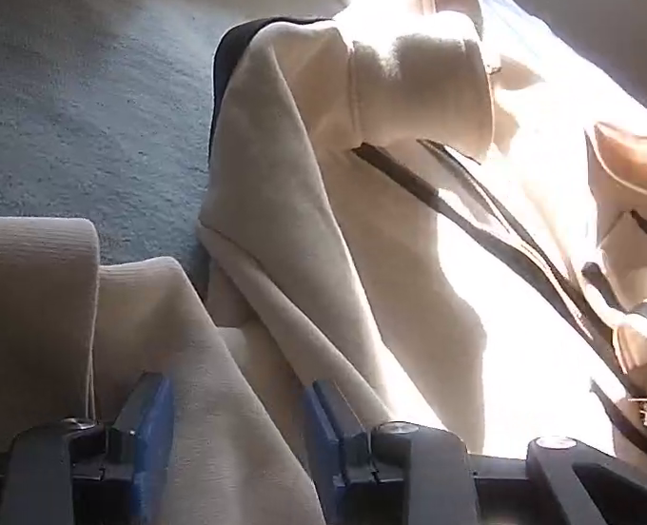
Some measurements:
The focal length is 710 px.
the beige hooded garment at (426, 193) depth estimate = 38.5cm.
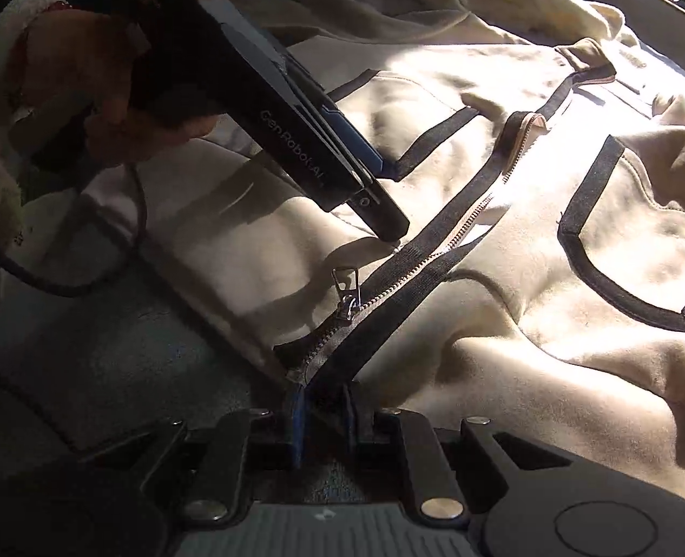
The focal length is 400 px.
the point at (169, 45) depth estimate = 14.1cm.
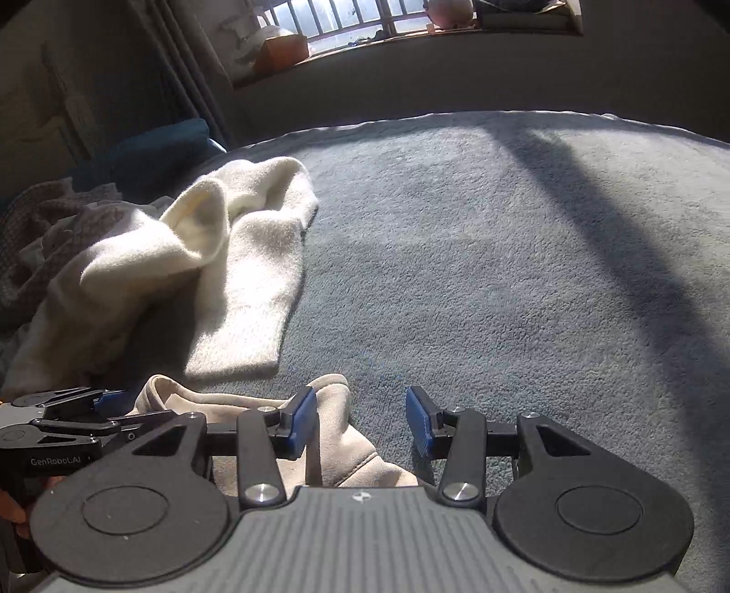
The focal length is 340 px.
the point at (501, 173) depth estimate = 32.4cm.
